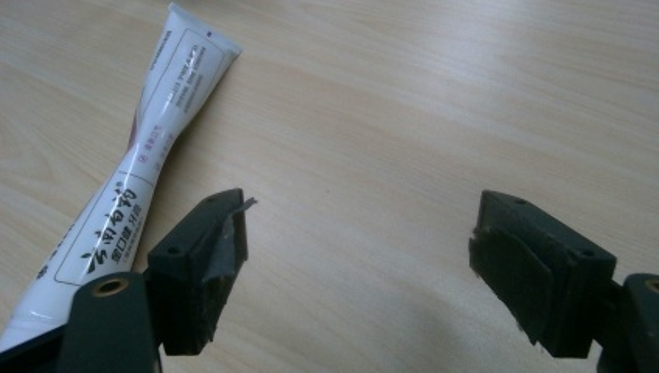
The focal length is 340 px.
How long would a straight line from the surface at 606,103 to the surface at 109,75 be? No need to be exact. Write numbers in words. Thirty centimetres
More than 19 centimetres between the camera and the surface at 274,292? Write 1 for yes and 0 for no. 0
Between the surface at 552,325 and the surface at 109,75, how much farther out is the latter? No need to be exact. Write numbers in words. Fifteen centimetres
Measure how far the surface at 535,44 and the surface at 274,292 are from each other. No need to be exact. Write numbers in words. Twenty-one centimetres
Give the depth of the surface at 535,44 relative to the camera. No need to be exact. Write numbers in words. Twenty-one centimetres
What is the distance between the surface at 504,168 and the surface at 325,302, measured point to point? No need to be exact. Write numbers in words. Eleven centimetres
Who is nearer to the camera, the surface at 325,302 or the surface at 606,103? The surface at 325,302
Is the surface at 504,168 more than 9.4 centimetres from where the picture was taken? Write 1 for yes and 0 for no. 1
